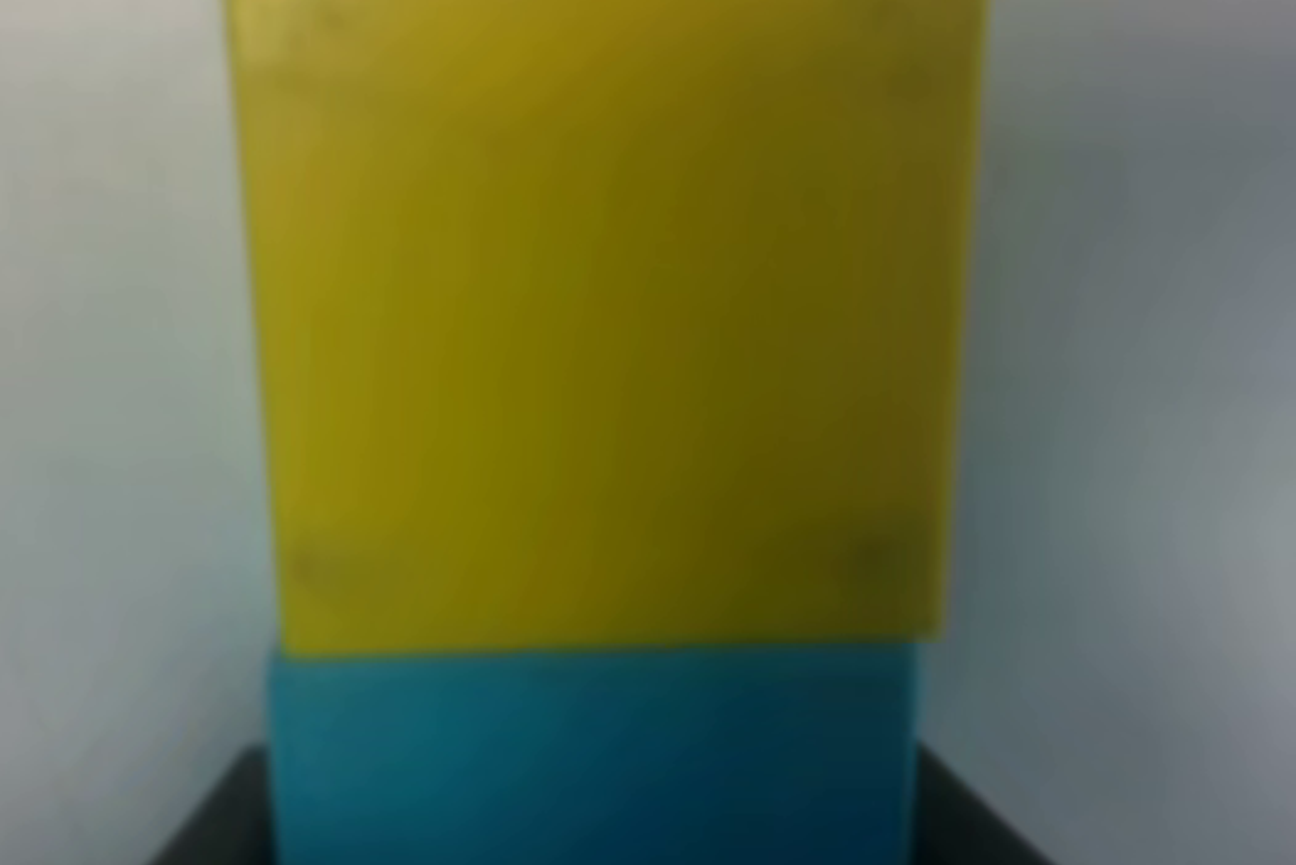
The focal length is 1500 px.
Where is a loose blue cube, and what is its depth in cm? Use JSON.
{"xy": [595, 844], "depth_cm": 10.2}
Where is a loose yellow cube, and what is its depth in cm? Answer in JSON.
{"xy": [607, 299], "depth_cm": 9.1}
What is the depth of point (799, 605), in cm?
9.7
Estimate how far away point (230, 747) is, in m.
0.136
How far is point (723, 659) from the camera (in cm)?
9.8
